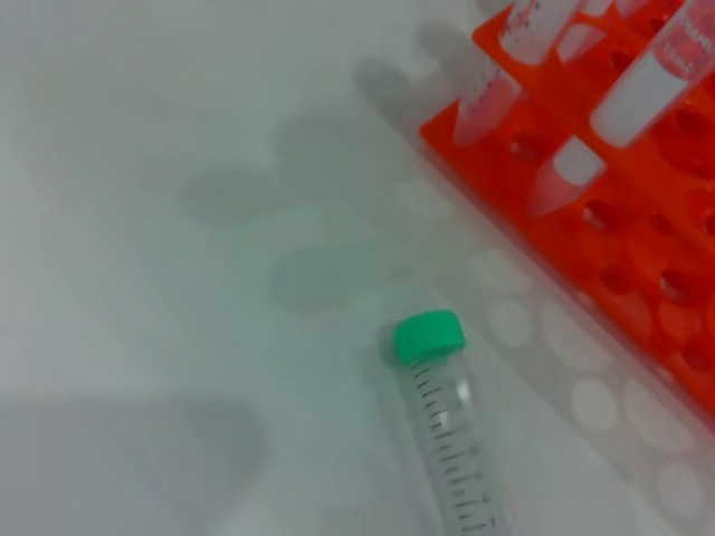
the spot at pixel (464, 292) depth estimate (inches) = 8.7
the spot at pixel (56, 123) depth estimate (inches) = 8.1
the spot at pixel (616, 204) depth estimate (inches) = 9.4
the spot at pixel (227, 143) depth estimate (inches) = 8.6
the spot at pixel (440, 285) depth estimate (inches) = 8.6
